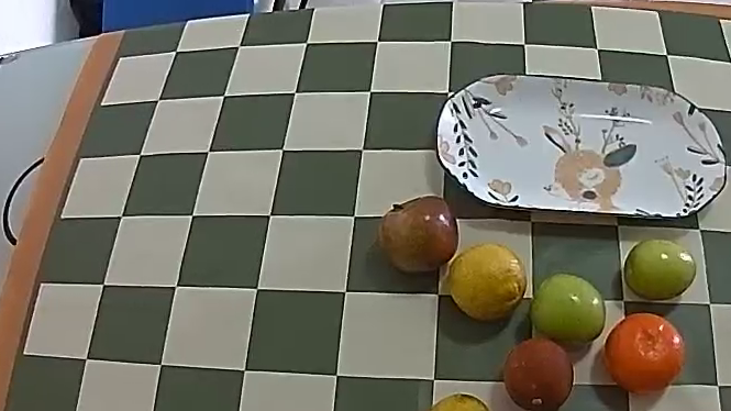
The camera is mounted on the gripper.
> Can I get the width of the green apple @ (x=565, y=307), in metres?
0.057 metres
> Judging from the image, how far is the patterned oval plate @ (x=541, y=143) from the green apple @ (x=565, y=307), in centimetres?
19.1 centimetres
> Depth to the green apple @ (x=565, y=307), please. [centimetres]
51.0 centimetres
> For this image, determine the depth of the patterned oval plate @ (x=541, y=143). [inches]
24.5 inches
